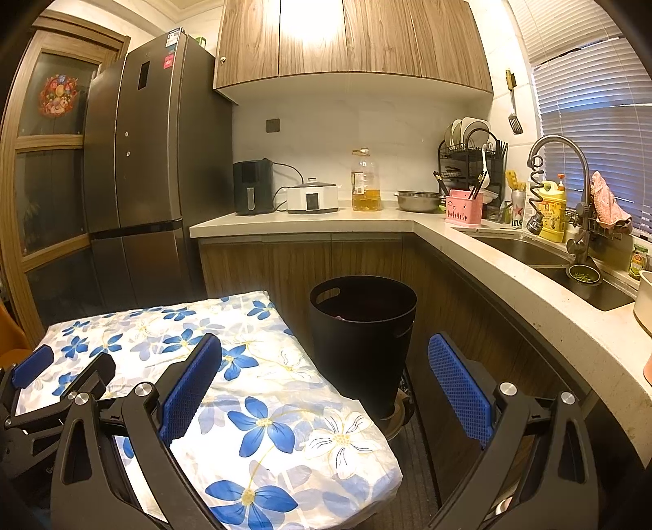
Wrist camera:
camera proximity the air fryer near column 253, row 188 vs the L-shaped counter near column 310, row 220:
the L-shaped counter
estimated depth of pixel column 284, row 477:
21.4 cm
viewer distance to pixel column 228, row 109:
126.8 cm
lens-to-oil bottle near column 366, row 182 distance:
125.2 cm
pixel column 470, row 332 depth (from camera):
52.5 cm
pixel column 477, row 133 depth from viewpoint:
97.4 cm
